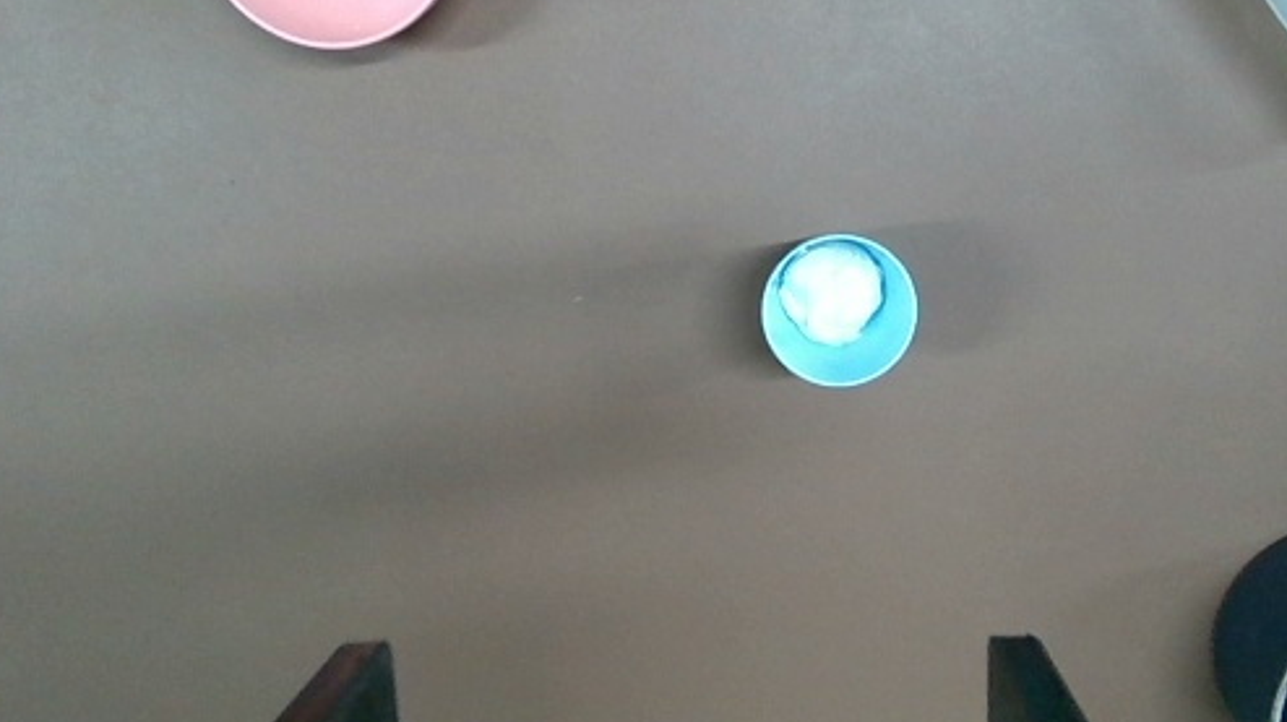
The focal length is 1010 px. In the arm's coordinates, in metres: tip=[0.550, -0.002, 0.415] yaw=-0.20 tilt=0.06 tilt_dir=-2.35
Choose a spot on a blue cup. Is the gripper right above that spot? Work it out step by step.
Blue cup: at (874, 353)
Spot straight below the gripper: (758, 270)
Offset right in the image: about 0.064 m
Offset up in the image: about -0.042 m
Image right, in the arm's axes = (cos(yaw), sin(yaw)) = (cos(-0.20), sin(-0.20)) = (0.980, -0.199)
Image up, in the arm's axes = (-sin(yaw), cos(yaw)) = (0.199, 0.980)
Move = offset right * image right + offset up * image up = 0.064 * (0.980, -0.199) + (-0.042) * (0.199, 0.980) = (0.054, -0.054) m
Goal = tip + move = (0.550, -0.002) + (0.054, -0.054) = (0.604, -0.056) m
Distance to move = sqrt(0.054^2 + (-0.054)^2) = 0.076 m
Lined up (within 0.02 m)? 0.076 >= 0.02, so no
